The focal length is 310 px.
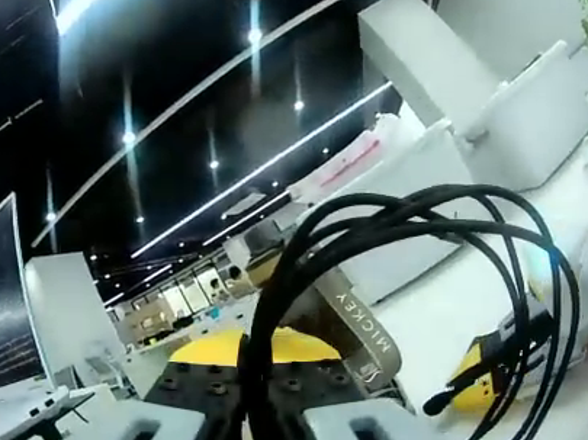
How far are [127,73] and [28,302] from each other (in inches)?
107.36

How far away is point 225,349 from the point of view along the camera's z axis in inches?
3.61

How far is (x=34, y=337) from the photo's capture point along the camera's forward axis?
21.4 centimetres

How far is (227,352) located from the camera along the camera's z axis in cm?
9.0

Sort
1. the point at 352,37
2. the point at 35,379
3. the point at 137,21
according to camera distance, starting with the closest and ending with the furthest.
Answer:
1. the point at 35,379
2. the point at 137,21
3. the point at 352,37

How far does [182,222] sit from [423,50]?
15.632 feet

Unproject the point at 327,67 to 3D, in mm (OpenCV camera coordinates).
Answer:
(496, -2026, 3749)

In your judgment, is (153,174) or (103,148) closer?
(103,148)

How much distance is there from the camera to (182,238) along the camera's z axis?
541.1cm

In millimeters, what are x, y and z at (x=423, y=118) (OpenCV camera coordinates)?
(1460, -1068, 3045)

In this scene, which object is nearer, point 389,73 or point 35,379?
point 35,379

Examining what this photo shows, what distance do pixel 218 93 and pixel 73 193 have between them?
232.1 cm

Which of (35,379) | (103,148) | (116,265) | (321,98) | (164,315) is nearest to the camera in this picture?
(35,379)

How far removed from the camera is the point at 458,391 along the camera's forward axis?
0.706 ft

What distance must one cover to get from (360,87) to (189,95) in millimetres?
2980

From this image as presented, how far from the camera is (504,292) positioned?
1.141 feet

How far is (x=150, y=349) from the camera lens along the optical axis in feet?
9.720

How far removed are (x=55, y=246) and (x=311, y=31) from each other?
5035 mm

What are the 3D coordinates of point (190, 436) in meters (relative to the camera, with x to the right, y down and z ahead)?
(-0.019, 0.045, 0.048)

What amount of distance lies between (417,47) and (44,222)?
17.009 ft

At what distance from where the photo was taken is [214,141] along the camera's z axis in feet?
13.348

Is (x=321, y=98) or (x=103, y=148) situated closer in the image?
(x=103, y=148)

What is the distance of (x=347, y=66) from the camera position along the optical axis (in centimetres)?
393.7
